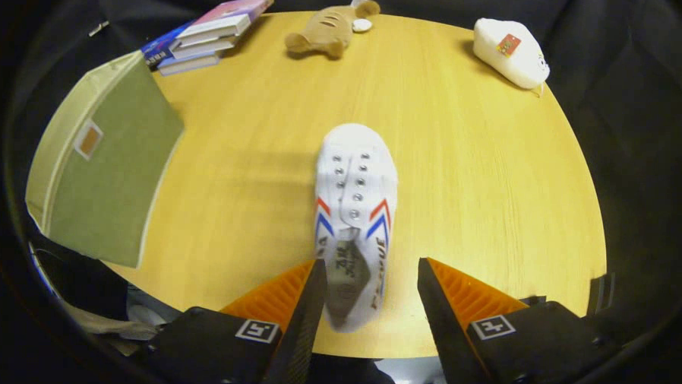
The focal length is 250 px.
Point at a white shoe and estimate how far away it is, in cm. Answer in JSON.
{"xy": [355, 202], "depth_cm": 22.4}
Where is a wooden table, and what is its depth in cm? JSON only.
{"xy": [487, 187], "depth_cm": 29.3}
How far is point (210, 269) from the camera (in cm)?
21.1
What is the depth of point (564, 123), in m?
0.388
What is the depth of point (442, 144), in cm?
32.7
